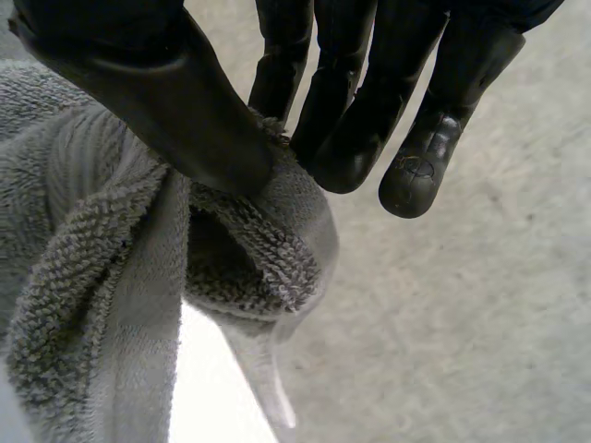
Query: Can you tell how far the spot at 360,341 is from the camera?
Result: 66.5cm
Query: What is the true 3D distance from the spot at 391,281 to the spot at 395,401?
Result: 21.5cm
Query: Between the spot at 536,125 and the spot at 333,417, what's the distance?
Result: 62.7cm
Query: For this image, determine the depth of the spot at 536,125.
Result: 60.9cm
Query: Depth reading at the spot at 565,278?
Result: 58.9cm
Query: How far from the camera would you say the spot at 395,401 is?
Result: 64.5cm
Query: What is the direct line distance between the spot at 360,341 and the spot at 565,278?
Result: 35.4cm
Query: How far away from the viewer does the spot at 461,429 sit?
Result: 61.7cm
